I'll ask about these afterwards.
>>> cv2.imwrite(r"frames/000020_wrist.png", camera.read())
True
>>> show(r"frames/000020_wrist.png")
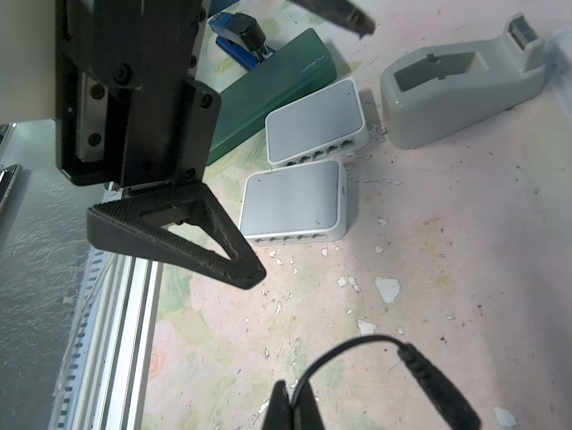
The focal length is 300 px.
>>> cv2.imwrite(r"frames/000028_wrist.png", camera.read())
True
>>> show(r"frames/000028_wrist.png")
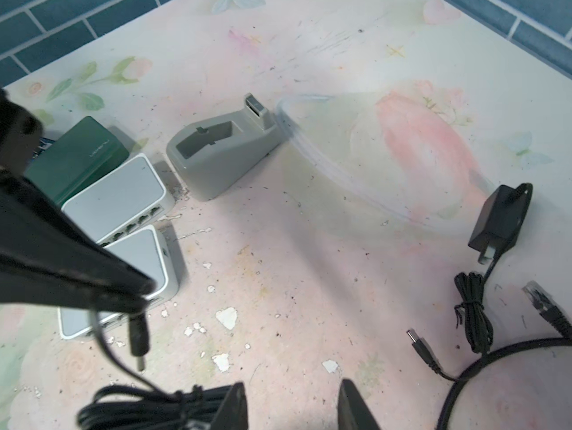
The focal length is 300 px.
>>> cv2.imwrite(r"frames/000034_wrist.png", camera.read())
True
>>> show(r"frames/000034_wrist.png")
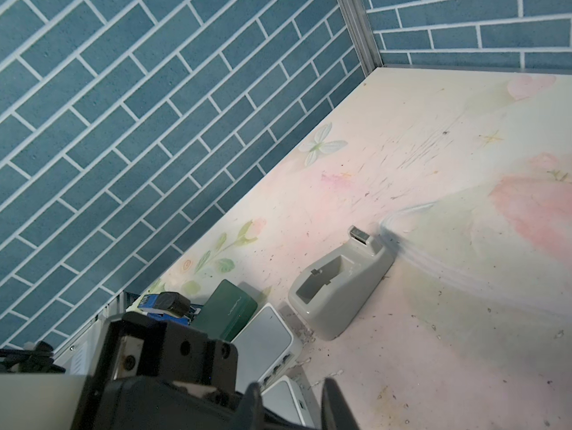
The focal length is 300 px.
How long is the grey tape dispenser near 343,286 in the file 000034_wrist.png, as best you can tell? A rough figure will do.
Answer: Approximately 121 mm.
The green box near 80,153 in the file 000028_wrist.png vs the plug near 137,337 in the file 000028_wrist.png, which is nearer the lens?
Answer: Looks like the plug.
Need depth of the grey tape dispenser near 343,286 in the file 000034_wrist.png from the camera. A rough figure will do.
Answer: 312 mm, roughly.
